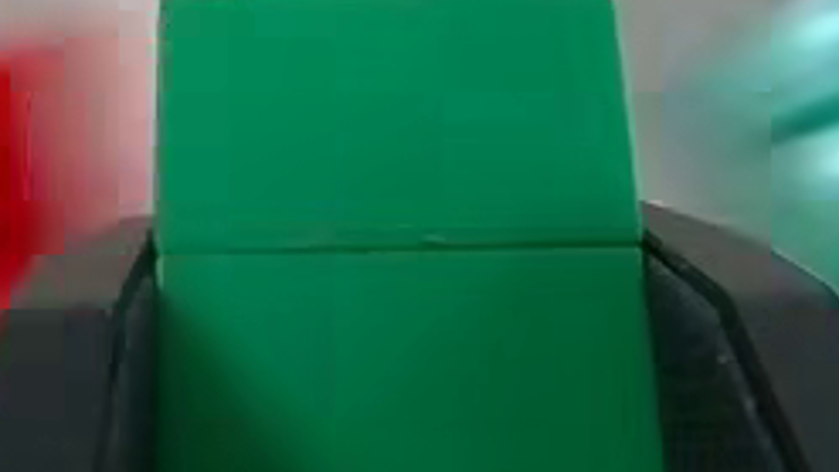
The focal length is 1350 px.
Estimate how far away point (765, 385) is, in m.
0.070
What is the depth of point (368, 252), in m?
0.087
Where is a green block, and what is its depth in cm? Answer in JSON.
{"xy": [385, 419], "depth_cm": 8.3}
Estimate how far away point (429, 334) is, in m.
0.085
